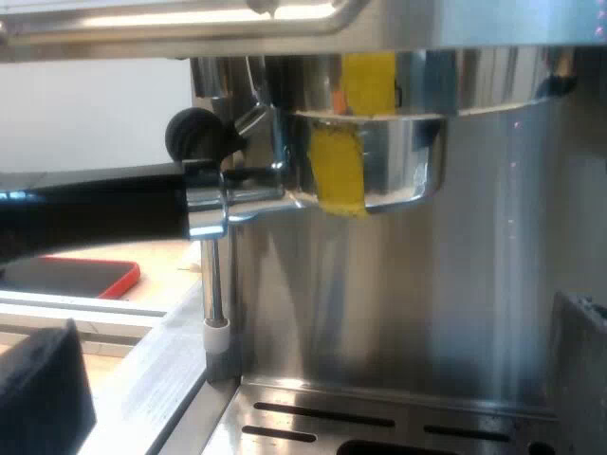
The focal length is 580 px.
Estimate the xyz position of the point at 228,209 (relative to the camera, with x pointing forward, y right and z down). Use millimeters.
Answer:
(200, -29, -10)

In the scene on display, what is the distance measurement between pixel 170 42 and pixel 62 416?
80 millimetres

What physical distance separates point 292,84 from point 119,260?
455 mm

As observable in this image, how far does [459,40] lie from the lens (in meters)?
0.11

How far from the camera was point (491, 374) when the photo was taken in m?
0.26

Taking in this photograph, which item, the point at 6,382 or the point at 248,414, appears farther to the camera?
the point at 248,414

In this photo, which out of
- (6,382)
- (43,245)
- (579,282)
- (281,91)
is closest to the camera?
(6,382)

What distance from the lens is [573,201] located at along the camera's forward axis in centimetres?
23.0

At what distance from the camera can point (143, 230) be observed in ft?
0.63

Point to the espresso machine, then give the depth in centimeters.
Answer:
(427, 284), 25.5 centimeters

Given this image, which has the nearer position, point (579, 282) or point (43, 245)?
point (43, 245)

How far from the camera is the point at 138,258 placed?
0.57 m

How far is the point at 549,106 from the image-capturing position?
220mm

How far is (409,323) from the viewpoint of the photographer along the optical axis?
265 millimetres

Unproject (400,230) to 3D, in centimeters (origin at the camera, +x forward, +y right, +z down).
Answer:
(24.9, 3.8, -0.3)

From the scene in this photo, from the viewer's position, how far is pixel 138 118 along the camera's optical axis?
674 mm

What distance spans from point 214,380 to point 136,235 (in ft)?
0.43
